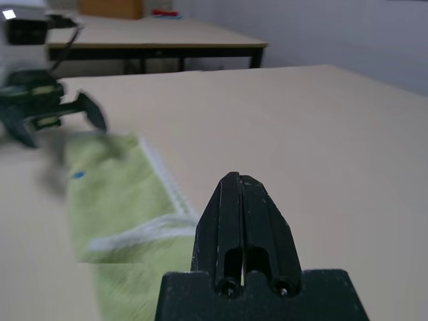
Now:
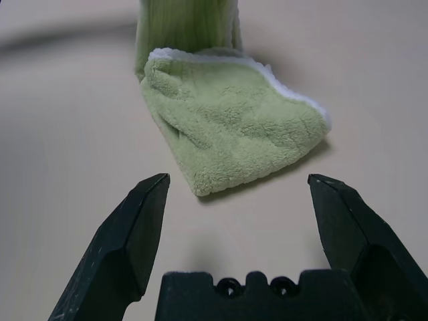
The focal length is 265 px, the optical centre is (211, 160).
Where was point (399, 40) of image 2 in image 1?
[304, 148]
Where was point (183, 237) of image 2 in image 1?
out of view
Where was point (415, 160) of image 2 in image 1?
hidden
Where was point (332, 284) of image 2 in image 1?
on the gripper
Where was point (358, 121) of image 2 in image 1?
hidden
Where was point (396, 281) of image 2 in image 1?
on the gripper
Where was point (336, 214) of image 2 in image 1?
on the gripper
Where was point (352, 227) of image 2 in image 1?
on the gripper
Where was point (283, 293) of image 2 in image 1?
on the gripper
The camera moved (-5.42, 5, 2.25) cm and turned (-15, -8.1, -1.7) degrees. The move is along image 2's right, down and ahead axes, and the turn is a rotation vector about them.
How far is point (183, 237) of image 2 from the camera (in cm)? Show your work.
Same point in image 1: out of view, so can't triangulate
Depth: about 17.8 cm
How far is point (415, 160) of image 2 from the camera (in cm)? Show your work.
Same point in image 1: hidden, so can't triangulate
Depth: about 23.4 cm
